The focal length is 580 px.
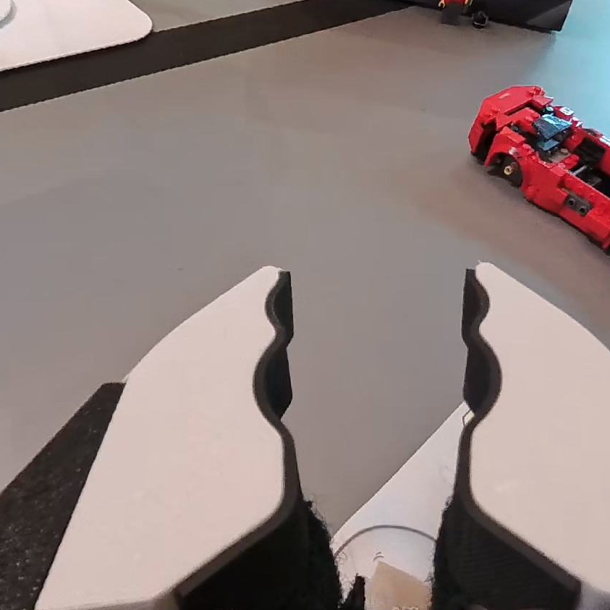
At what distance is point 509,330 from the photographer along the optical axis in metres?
0.100

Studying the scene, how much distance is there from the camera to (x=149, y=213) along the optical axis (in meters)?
0.309

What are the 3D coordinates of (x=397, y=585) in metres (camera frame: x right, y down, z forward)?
(0.033, 0.094, 0.193)

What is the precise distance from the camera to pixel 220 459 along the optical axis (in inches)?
3.21

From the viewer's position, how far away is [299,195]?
0.327 m

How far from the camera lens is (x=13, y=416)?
232 millimetres

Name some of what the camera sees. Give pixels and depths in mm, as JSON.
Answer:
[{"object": "red lego car", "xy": [568, 176], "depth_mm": 315}, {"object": "grey table", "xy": [23, 293], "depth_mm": 270}, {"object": "sheet", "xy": [399, 511], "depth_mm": 211}]

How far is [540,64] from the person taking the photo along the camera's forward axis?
45.9 centimetres

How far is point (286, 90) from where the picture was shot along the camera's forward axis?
39.6cm

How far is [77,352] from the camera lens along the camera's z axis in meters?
0.252

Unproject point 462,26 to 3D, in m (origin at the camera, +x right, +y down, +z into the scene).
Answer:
(0.141, -0.240, 0.489)
